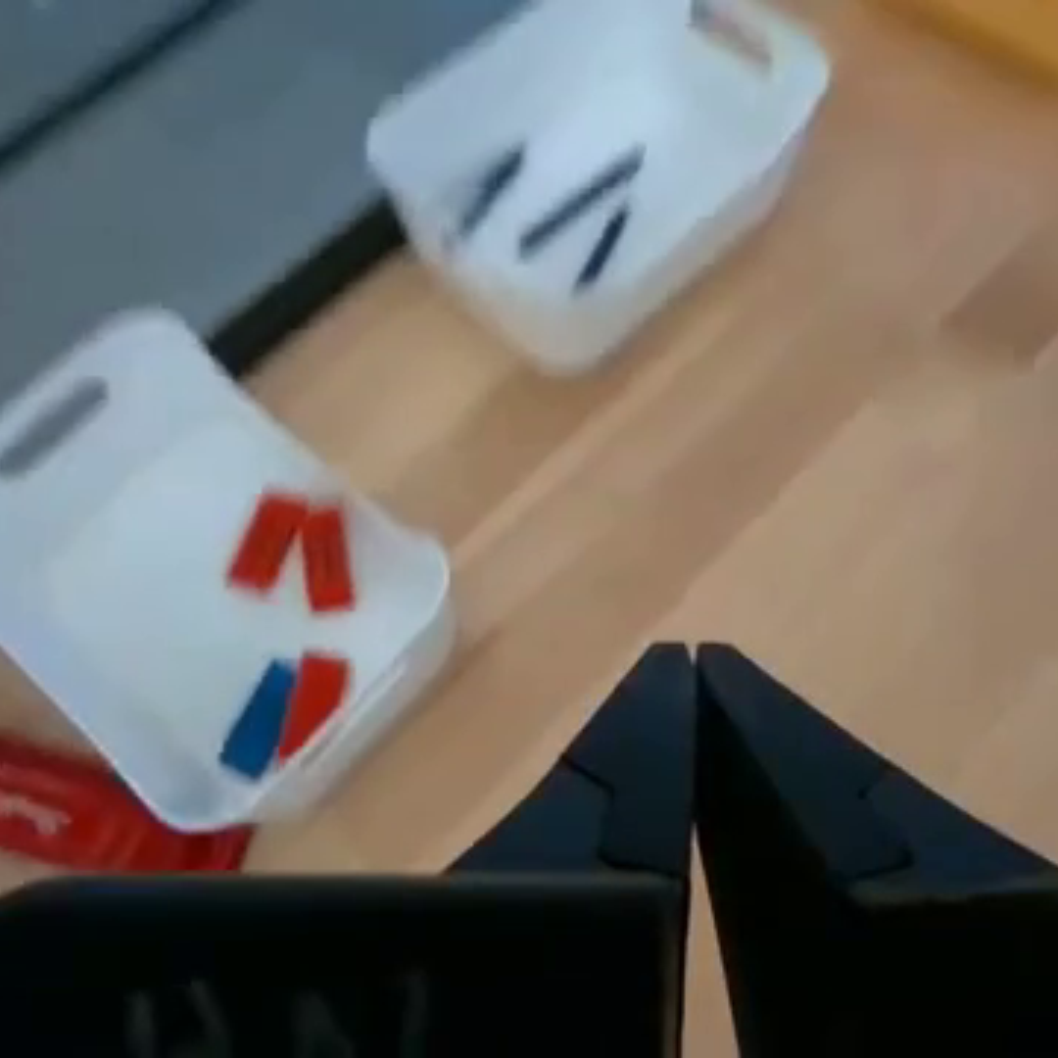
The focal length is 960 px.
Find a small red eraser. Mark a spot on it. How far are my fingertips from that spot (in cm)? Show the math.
Where the fingertips would meet: pixel (687, 704), depth ≈ 11.0 cm
Small red eraser: pixel (280, 512), depth ≈ 45.0 cm
Forward = object depth − fingertip depth = 45.0 − 11.0 = 34.0 cm
Right of the fingertips ≈ -16.1 cm
Down from the fingertips ≈ -3.1 cm
Distance = √(forward² + right² + down²) = √(34.0² + (-16.1)² + (-3.1)²) = 37.7 cm
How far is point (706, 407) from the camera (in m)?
0.479
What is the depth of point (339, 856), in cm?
40.3
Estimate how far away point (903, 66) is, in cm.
55.8
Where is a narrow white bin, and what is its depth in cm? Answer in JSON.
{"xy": [601, 77], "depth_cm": 54.0}
